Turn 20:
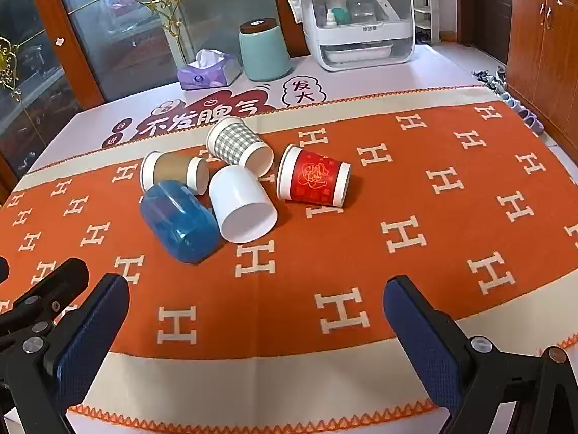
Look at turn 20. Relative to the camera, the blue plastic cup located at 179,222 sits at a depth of 13.9 inches.
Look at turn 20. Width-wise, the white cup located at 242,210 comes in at 2.5 inches.
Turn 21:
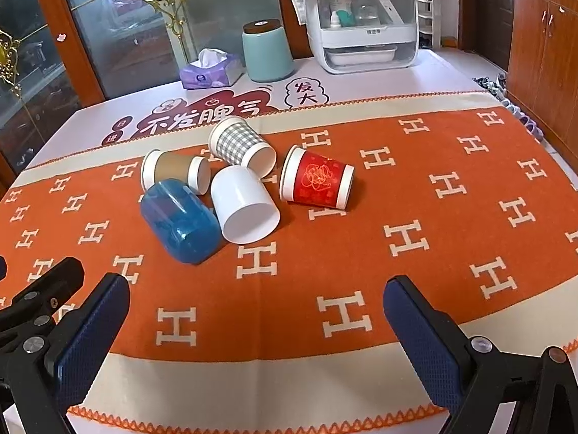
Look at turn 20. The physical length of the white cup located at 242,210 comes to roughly 3.9 inches.
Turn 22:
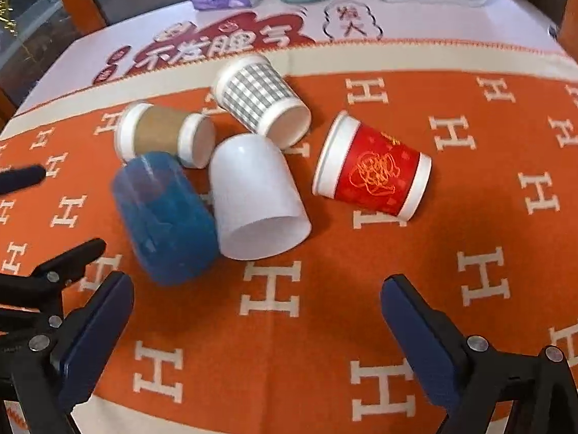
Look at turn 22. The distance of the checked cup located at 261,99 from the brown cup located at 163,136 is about 3.8 inches.
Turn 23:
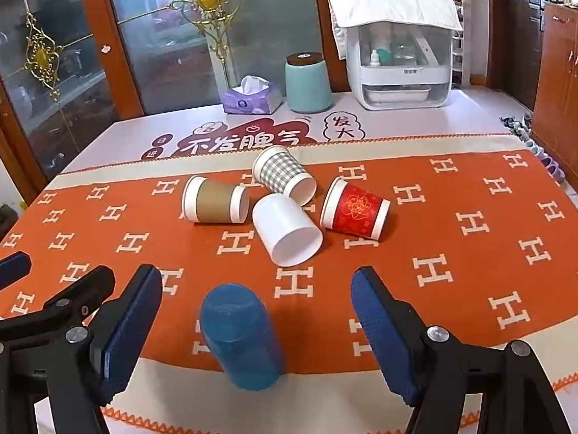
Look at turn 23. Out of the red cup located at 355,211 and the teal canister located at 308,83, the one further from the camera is the teal canister.
